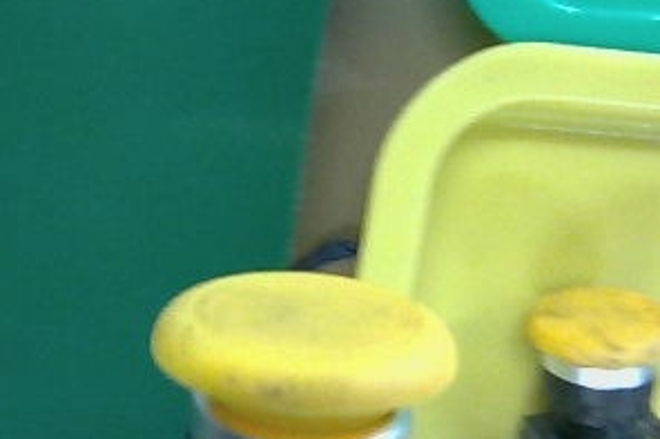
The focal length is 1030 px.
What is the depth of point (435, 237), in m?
0.278
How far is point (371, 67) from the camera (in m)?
0.268
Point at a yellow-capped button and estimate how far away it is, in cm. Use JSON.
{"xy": [308, 362], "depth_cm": 13.4}
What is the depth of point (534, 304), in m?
0.286
